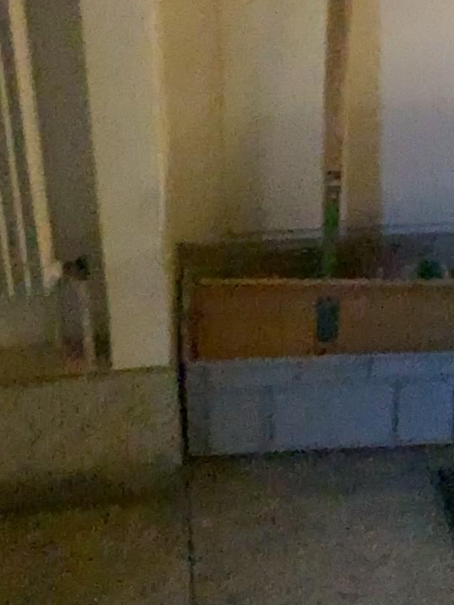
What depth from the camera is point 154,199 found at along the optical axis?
7.36 feet

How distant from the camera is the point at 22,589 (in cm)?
209

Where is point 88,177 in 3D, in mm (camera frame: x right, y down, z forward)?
(-240, -217, 2021)

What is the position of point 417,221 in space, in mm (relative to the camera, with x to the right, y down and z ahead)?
(420, -179, 2550)

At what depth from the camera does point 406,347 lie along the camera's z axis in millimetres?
2310

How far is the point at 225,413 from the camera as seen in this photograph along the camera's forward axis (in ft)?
7.69

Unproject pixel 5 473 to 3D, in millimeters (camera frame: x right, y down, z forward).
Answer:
(-414, 320, 2249)

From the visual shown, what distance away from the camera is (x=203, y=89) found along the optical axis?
243 centimetres

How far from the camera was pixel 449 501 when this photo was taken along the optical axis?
2.25 m

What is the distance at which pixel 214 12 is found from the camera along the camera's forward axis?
2.34m

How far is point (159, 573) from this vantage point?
2111 mm

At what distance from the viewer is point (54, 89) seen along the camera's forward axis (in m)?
1.93

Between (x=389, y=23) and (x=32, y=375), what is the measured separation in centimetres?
99
